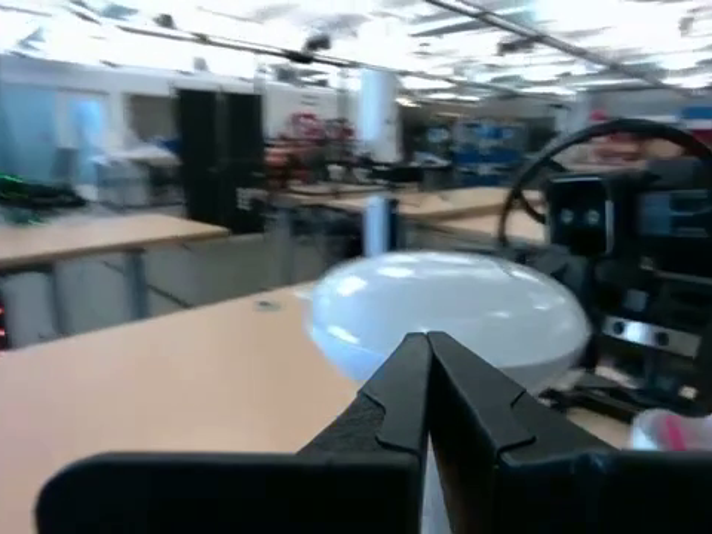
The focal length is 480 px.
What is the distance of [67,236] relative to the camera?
85.90 inches

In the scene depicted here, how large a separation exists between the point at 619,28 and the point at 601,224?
5624 millimetres

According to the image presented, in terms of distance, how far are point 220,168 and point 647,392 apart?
3696mm

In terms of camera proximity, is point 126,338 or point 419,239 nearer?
point 126,338

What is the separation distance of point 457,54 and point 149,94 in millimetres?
3200

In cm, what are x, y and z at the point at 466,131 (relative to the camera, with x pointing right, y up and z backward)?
(113.9, 139.4, -488.2)

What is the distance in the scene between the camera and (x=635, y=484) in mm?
34

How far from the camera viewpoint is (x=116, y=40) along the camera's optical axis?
4.553m

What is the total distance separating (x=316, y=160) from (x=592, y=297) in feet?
11.925

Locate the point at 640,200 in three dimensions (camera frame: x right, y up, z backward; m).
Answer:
(0.142, 0.033, -0.230)

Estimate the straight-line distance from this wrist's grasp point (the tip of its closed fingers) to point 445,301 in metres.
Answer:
0.043

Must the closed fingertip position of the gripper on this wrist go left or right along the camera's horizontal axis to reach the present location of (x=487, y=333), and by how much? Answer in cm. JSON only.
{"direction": "right", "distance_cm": 2.1}

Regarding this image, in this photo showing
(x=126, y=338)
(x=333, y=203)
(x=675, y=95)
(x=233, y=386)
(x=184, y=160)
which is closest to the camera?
(x=233, y=386)

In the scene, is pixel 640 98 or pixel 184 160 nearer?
pixel 184 160

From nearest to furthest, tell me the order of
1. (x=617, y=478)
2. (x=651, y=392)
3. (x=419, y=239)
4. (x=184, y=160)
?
(x=617, y=478) < (x=651, y=392) < (x=419, y=239) < (x=184, y=160)

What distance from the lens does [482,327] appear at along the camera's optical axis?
13.9 cm

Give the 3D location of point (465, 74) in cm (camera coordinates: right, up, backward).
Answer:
(121.0, 212.4, -525.1)

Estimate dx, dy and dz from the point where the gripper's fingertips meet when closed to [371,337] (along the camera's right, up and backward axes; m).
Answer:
(-0.013, 0.000, -0.028)

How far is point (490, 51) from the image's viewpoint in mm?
5128

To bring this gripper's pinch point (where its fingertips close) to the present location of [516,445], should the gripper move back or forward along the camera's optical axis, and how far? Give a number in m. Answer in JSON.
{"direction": "back", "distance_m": 0.051}

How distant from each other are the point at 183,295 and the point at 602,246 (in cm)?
340.0

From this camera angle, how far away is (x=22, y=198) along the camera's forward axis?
8.576ft

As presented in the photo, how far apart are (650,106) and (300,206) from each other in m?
3.888

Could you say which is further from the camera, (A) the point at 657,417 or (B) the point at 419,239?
(B) the point at 419,239

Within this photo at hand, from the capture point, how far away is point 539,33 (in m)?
4.889

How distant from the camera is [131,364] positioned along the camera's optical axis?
0.877m

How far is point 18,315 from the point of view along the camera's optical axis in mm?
2588
